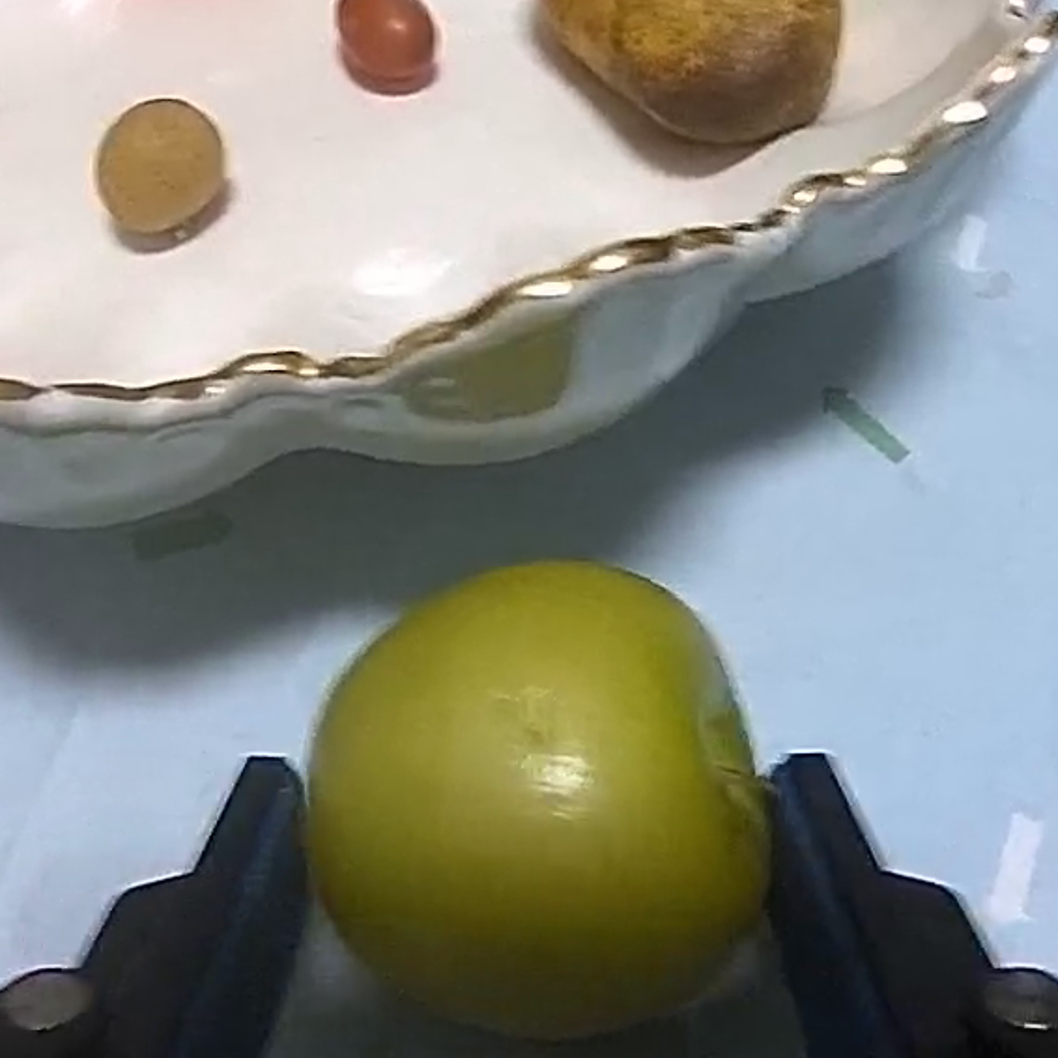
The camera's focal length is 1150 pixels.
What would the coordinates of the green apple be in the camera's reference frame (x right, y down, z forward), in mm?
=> 0, 23, 93
